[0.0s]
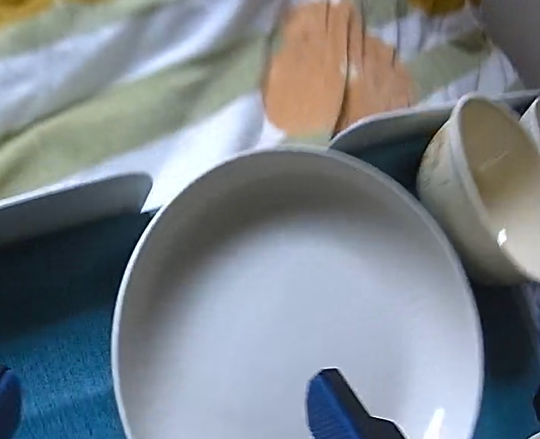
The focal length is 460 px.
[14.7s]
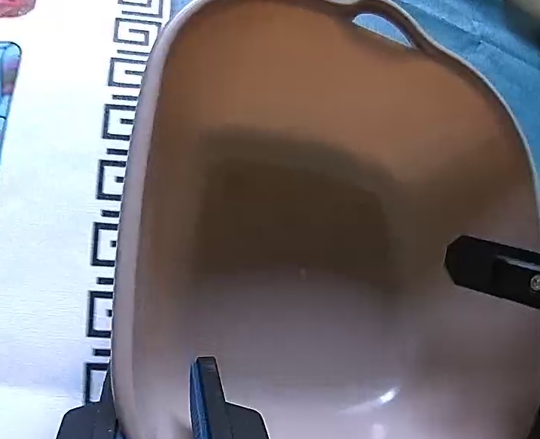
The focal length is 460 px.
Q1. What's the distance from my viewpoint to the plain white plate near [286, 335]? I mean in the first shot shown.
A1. Around 203 millimeters

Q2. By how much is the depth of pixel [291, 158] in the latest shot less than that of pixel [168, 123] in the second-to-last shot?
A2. 262 millimeters

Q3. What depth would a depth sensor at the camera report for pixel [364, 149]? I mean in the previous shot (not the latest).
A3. Around 261 millimeters

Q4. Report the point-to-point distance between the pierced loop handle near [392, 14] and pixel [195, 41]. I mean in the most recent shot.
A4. Around 68 millimeters

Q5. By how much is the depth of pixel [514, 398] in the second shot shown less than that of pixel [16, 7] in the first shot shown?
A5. 275 millimeters

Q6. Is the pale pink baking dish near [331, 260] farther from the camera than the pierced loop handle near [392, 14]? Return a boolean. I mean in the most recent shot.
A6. True

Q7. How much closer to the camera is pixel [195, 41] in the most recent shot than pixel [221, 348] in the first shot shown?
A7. 62 millimeters

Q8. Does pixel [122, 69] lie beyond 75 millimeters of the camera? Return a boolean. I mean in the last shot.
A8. True

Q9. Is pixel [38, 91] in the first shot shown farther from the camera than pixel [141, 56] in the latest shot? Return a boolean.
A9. True

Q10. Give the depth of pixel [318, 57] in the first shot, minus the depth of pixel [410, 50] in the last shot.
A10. 426 millimeters

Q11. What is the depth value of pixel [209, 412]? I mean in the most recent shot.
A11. Around 89 millimeters

